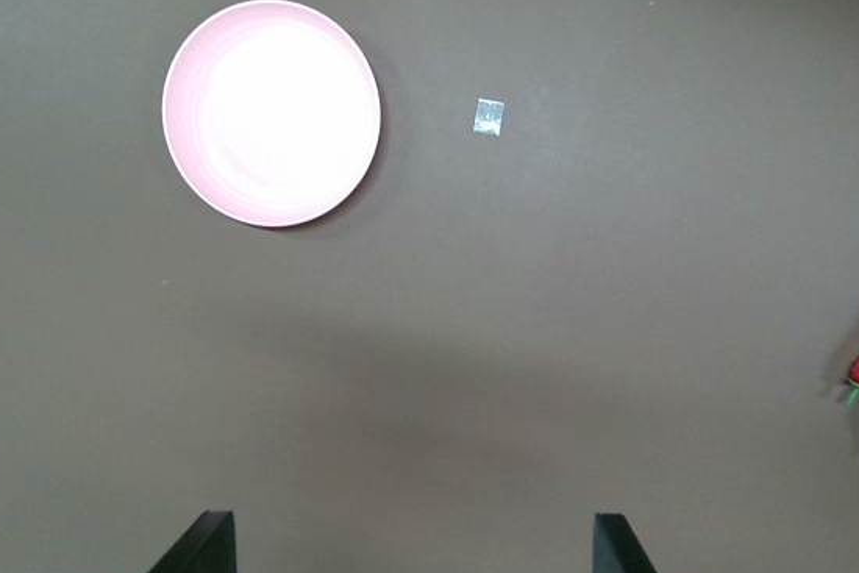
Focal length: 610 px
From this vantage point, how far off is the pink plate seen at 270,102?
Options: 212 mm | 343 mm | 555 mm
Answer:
555 mm
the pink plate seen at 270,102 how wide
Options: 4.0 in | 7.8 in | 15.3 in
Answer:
7.8 in
